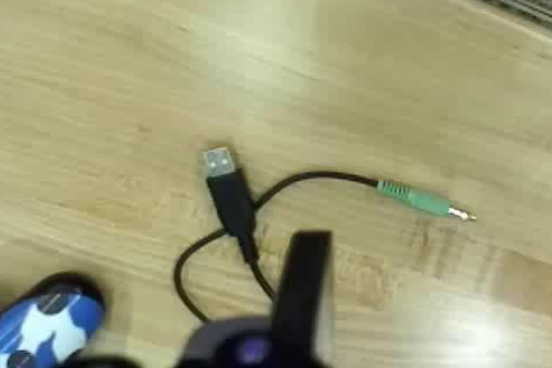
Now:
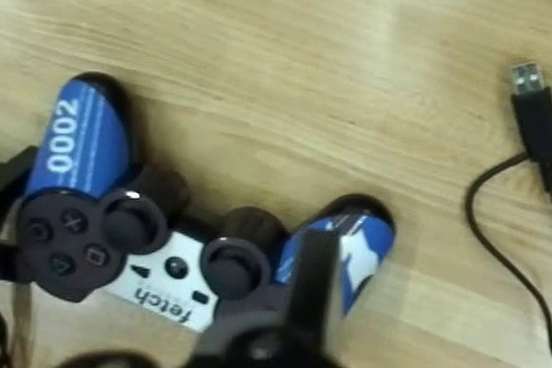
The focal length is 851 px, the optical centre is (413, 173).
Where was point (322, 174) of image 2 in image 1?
[35, 253]
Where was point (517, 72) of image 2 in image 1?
[210, 157]
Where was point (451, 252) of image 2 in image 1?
[164, 319]
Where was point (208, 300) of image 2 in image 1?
out of view
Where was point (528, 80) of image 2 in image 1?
[219, 164]
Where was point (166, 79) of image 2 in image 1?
out of view
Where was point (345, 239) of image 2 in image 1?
[48, 318]
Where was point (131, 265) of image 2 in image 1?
out of view
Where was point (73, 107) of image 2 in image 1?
out of view
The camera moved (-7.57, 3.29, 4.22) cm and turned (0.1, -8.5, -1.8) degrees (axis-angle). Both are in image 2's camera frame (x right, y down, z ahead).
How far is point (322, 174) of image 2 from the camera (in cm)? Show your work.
In image 1: (35, 253)
Lens distortion: small
Without the rotation = (35, 253) rotated by (-0.1, 8.5, 1.8) degrees = (176, 241)
Disparity in x = 176 - 322 = -146 px
Pixels from centre = 176 - 413 = -237 px
Depth = (focal length * move right - pixels from centre * move ahead) / disparity = (851 * (-7.57) - (-237) * 4.22) / (-146) = (-6442.07 - (-1000.14)) / (-146) = -5441.93 / (-146) = 37.3 cm
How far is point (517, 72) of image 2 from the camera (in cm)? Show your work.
In image 1: (210, 157)
Lens distortion: small
Without the rotation = (210, 157) rotated by (-0.1, 8.5, 1.8) degrees = (340, 155)
Disparity in x = 340 - 517 = -177 px
Pixels from centre = 340 - 413 = -73 px
Depth = (focal length * move right - pixels from centre * move ahead) / disparity = (851 * (-7.57) - (-73) * 4.22) / (-177) = (-6442.07 - (-308.06)) / (-177) = -6134.01 / (-177) = 34.7 cm
